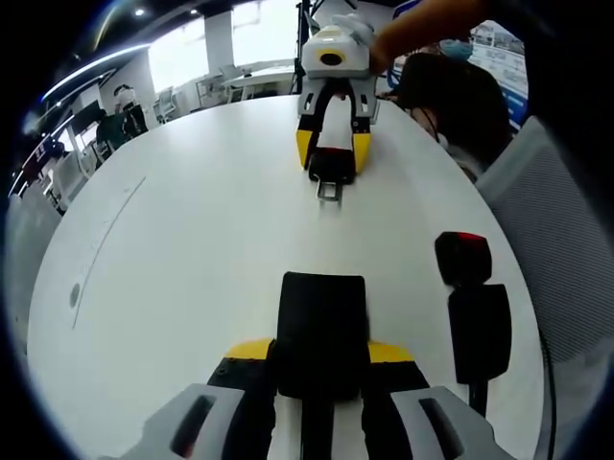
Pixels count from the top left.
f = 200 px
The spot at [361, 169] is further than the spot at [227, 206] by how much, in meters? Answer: 0.038
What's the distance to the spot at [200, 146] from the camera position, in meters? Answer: 0.311
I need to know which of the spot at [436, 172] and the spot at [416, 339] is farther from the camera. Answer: spot at [436, 172]
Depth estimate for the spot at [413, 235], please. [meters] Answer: 0.178
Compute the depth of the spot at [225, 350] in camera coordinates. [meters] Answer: 0.118
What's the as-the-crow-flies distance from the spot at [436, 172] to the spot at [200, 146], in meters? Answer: 0.417
